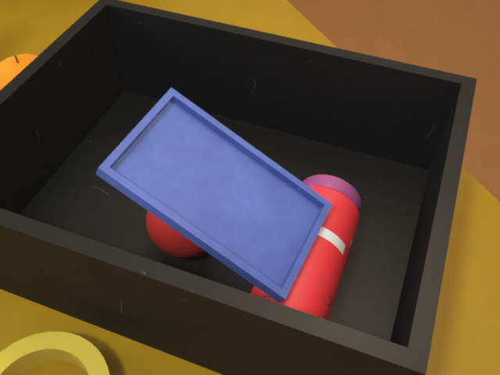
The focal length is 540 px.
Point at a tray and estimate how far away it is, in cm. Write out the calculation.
Location: (219, 193)
Edge pixels: (132, 130), (307, 252)
Size in the image = √((307 - 132)² + (252 - 130)²) = 213 px
Real size ≈ 16.5 cm
Distance from the camera = focal length × real size / size in the image = 540 × 16.5 / 213 = 41.8 cm
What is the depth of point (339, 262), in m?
0.45
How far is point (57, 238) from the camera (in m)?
0.38
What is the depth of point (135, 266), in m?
0.36
